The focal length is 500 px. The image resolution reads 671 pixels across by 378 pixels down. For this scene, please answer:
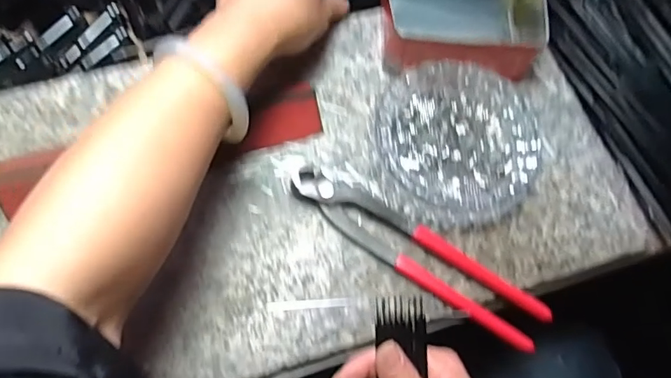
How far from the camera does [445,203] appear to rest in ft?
1.197

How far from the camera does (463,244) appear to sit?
364 mm

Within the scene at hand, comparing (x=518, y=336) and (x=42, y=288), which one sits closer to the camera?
(x=42, y=288)

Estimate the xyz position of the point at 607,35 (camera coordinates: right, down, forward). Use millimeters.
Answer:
(219, -123, 414)

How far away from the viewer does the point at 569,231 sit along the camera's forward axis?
14.81 inches

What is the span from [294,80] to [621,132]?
267mm

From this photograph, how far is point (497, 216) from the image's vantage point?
0.373 metres

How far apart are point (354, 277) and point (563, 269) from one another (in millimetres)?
154

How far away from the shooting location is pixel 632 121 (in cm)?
40.4

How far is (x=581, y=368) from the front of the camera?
460 mm

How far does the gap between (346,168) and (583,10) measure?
24.0 cm

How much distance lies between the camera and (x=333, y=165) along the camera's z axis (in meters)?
0.379

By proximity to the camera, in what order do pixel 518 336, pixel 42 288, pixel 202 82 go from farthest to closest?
pixel 518 336, pixel 202 82, pixel 42 288

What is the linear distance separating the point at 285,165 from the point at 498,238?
16.8 centimetres

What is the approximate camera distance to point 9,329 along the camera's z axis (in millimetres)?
172

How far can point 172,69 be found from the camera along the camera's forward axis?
270mm

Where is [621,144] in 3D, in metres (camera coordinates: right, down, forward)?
(0.231, -0.035, 0.411)

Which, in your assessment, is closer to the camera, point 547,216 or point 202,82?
point 202,82

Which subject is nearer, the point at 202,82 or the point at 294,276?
the point at 202,82

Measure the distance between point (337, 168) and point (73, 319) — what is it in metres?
0.225

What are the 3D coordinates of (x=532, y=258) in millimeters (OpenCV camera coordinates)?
(143, 51, 365)

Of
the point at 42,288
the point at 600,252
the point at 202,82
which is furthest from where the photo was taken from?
the point at 600,252

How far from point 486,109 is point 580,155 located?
8.4 cm
